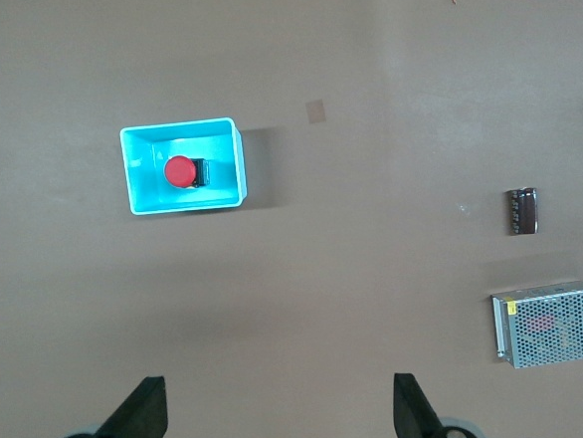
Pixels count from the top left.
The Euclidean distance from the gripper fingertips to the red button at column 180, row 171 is 37 cm.
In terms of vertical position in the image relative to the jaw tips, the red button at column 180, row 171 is further up.
